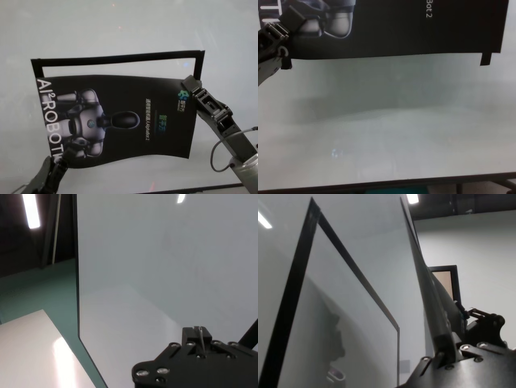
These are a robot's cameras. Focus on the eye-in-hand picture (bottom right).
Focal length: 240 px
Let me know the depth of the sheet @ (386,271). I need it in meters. About 0.427 meters.
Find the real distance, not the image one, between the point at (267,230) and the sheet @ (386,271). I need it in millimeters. About 275 millimeters.
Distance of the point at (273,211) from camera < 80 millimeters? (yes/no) No.
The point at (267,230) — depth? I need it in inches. About 6.4 inches.
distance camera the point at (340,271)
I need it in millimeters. About 255 millimeters.
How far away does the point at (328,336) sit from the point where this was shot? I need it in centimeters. About 21.8 centimeters.
